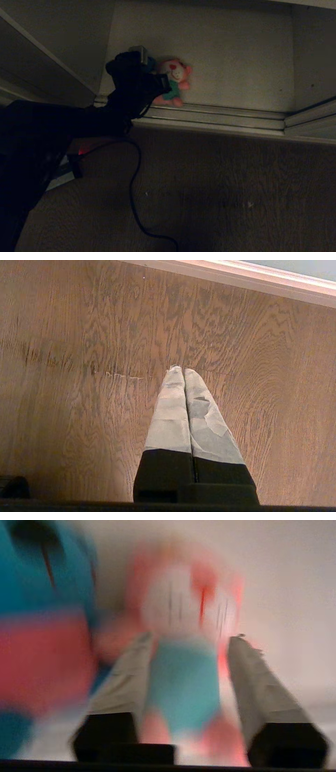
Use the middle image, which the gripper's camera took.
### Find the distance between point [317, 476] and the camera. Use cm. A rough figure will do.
roughly 63 cm

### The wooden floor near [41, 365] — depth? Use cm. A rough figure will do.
roughly 56 cm

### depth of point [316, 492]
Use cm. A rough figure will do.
roughly 63 cm

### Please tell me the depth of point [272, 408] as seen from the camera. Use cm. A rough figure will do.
roughly 60 cm

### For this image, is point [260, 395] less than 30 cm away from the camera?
no

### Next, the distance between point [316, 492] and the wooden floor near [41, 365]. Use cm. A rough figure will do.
roughly 81 cm

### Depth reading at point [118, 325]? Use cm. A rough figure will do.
roughly 56 cm

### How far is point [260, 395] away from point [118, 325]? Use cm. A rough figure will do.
roughly 41 cm

